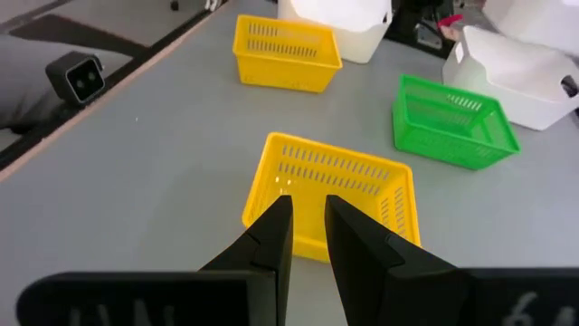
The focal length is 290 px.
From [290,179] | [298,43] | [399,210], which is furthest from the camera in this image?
[298,43]

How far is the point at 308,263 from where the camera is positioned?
275mm

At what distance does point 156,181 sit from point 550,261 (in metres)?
0.432

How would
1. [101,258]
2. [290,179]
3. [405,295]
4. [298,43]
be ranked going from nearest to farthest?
[405,295]
[101,258]
[290,179]
[298,43]

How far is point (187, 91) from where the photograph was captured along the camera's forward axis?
39.9cm

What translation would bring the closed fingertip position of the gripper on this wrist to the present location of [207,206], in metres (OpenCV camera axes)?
(-0.090, 0.024, 0.186)

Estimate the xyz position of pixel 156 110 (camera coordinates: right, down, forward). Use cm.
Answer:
(-16.4, -6.6, 36.7)

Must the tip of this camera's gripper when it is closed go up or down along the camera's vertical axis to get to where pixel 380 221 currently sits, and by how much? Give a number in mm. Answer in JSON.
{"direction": "down", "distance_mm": 43}

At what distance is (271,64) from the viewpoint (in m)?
0.395

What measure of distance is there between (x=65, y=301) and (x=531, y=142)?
59.1 cm

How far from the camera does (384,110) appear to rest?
0.448 meters

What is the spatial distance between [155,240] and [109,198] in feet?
0.217

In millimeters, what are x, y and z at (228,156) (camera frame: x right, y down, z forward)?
(-68, -8, 339)

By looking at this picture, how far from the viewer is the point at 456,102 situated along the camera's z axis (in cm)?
42.3

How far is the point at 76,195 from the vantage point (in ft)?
0.917

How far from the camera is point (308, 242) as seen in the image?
0.819 feet

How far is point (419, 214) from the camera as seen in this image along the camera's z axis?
0.332m

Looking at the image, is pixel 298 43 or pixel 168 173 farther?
pixel 298 43

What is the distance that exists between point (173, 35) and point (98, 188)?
29.9 cm

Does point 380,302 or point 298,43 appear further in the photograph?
point 298,43

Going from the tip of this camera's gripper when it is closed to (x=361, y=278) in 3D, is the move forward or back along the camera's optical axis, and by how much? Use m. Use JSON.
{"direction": "back", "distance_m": 0.036}

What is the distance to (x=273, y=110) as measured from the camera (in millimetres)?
402

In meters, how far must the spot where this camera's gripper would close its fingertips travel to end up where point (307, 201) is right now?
0.209

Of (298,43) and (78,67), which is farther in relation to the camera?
(298,43)

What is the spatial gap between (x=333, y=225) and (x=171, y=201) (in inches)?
9.32

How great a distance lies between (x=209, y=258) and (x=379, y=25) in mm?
426

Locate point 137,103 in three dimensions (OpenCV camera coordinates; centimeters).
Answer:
(-18.8, -7.5, 37.0)
